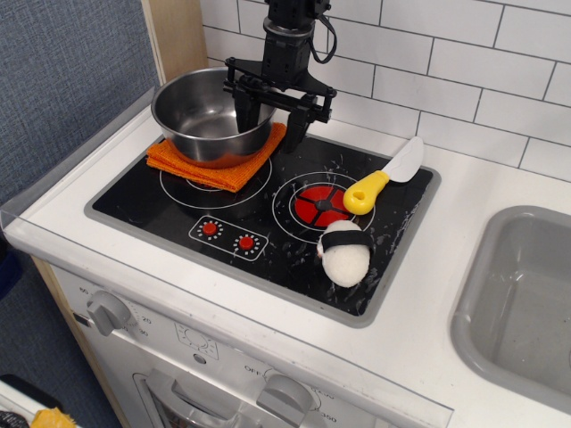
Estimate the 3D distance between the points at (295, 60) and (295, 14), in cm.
3.8
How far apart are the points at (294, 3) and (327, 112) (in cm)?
9.5
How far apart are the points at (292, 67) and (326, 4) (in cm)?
5.9
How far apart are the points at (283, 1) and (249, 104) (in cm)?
9.8
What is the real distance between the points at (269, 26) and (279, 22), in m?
0.008
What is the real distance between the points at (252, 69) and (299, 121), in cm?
6.1
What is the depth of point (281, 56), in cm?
44.8
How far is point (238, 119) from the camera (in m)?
0.497
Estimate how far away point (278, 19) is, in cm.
43.2
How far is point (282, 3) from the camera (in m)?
0.423
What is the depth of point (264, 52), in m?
0.453
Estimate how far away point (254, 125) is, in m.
0.520
